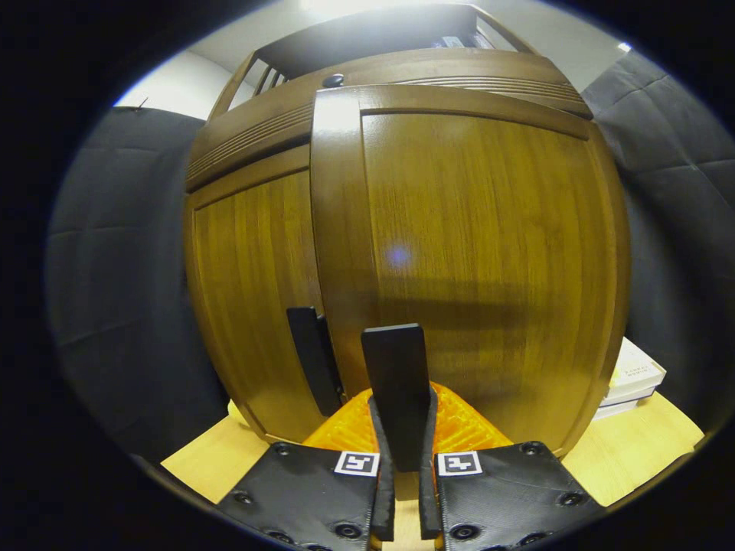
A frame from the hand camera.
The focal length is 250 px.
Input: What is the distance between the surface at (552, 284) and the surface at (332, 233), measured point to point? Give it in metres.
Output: About 0.172 metres.
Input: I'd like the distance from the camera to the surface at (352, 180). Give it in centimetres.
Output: About 16.4 centimetres.
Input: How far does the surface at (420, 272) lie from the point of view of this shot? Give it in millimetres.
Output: About 174 millimetres.
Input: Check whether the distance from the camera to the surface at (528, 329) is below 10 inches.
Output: Yes.
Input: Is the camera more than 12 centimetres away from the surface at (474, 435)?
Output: No.
